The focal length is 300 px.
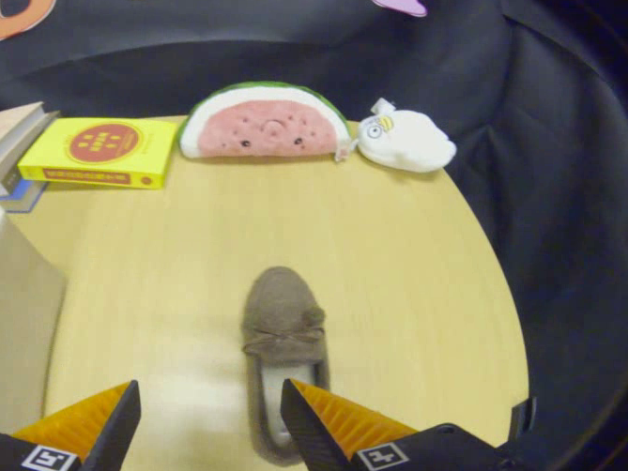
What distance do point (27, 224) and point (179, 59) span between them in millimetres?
560

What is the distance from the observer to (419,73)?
2.383 feet

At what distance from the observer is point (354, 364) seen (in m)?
0.31

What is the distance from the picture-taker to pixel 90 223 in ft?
1.15

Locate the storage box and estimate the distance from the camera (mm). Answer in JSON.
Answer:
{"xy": [2, 332], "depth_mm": 139}

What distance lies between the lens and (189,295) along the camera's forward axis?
12.57 inches

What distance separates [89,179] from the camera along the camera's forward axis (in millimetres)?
372

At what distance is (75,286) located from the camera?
278 mm

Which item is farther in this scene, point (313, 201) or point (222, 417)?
point (313, 201)

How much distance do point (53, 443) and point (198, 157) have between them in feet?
1.70

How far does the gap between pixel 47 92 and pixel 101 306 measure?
73.4cm

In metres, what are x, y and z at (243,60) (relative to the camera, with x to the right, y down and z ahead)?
(-0.130, -0.499, 0.616)

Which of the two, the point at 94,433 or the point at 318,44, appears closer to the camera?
the point at 94,433

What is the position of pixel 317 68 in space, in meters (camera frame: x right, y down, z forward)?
(0.050, -0.493, 0.680)

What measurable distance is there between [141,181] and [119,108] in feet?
1.38

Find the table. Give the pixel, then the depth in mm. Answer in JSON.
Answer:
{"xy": [172, 237], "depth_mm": 371}

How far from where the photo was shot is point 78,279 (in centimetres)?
28.6

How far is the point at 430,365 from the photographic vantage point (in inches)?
13.30

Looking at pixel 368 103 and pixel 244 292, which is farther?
pixel 368 103
